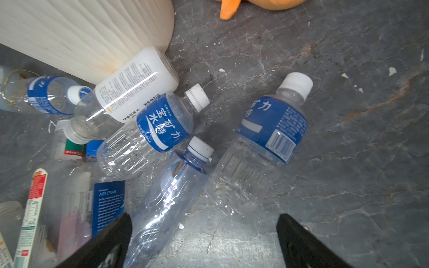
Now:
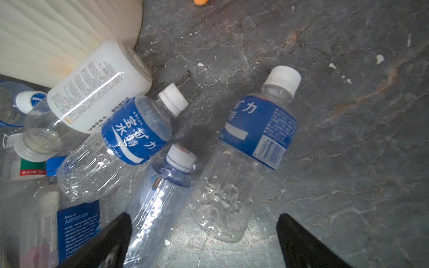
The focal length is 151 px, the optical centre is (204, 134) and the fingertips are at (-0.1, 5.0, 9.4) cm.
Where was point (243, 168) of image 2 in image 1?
[256, 157]
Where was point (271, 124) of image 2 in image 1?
[283, 121]
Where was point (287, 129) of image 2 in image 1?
[297, 126]
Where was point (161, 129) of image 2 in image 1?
[184, 123]
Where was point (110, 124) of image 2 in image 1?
[145, 113]
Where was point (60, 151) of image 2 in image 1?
[96, 136]
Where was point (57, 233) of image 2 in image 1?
[92, 203]
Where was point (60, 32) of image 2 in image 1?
[113, 38]
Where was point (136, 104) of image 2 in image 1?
[167, 98]
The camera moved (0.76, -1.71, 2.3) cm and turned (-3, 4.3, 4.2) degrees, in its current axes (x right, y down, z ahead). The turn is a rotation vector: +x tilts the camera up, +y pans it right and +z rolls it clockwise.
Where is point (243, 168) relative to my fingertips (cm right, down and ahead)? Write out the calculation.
Match in image 1: (256, 157)
Lens distortion: small
Corrected for the turn = (256, 157) rotated by (3, -4.3, -4.2) degrees = (245, 145)
Disparity in y = 145 − 168 = -23 px
Pixels from centre = 145 − 134 = 11 px
Depth = (focal length × move down − pixels from centre × move ahead) / disparity = (151 × (-1.71) − 11 × 2.3) / (-23) = (-258.21 − 25.3) / (-23) = -283.51 / (-23) = 12.3 cm
Right of the camera ≈ 3.2 cm
Down from the camera ≈ 2.6 cm
Offset = (right, down, depth) − fingertips = (3.2, 2.6, 12.3) − (-0.1, 5.0, 9.4) = (3.3, -2.4, 2.9) cm
Between the fingers? no
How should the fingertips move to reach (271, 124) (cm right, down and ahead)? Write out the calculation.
Match in image 1: (283, 121)
Lens distortion: small
Corrected for the turn = (283, 121) rotated by (3, -4.3, -4.2) degrees = (268, 108)
Disparity in y = 108 − 124 = -16 px
Pixels from centre = 108 − 134 = -26 px
Depth = (focal length × move down − pixels from centre × move ahead) / disparity = (151 × (-1.71) − (-26) × 2.3) / (-16) = (-258.21 − (-59.8)) / (-16) = -198.41 / (-16) = 12.4 cm
Right of the camera = (x − centre x) × depth / focal length = (271 − 204) × 12.4 / 151 = 5.5 cm
Down from the camera = (y − centre y) × depth / focal length = (124 − 134) × 12.4 / 151 = -0.8 cm
Offset = (right, down, depth) − fingertips = (5.5, -0.8, 12.4) − (-0.1, 5.0, 9.4) = (5.6, -5.8, 3.0) cm
Between the fingers? no
